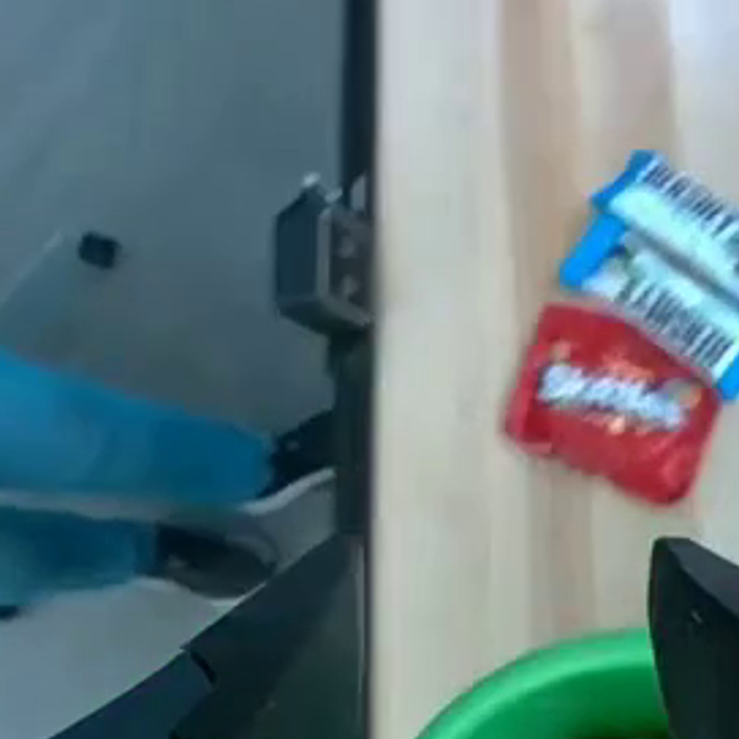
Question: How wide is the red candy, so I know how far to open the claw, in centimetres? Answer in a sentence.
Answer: It's about 8.3 cm across.

